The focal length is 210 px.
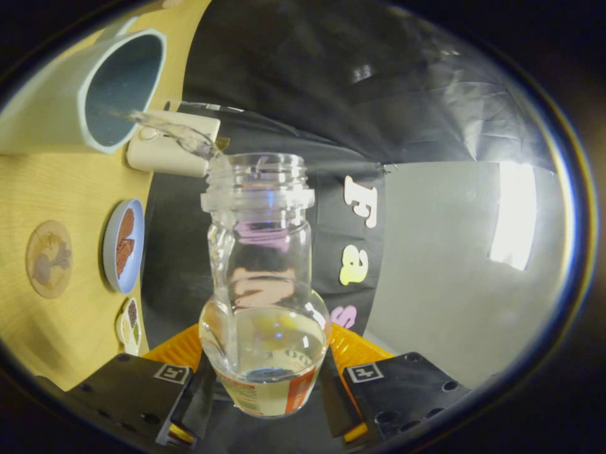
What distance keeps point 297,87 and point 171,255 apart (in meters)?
0.861

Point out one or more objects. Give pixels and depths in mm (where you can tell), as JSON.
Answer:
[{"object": "bench", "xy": [9, 189]}, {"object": "cup", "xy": [80, 94]}, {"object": "bottle", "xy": [261, 284], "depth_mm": 78}, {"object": "coaster", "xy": [48, 258]}, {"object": "small dish", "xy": [123, 246], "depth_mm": 259}]

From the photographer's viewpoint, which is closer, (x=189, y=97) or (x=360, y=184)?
(x=189, y=97)

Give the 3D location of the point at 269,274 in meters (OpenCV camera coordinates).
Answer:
(-0.013, 0.022, 0.079)

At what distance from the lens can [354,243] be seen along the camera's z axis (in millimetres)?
1223

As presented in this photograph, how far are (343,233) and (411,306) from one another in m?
0.979

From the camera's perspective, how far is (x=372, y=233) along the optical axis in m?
1.363

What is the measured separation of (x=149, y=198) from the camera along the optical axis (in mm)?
587

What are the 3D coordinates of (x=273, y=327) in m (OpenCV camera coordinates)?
(-0.011, 0.047, 0.075)

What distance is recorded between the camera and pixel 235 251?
7.6 cm

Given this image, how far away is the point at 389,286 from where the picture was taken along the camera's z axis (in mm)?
1533

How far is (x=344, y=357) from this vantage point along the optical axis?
84 mm

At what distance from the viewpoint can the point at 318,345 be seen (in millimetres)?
79

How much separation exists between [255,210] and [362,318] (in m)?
1.501

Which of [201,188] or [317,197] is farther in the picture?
[317,197]

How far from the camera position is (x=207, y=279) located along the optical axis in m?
0.686

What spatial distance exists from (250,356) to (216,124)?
0.383 metres

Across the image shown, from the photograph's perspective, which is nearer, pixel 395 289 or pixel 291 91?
pixel 291 91
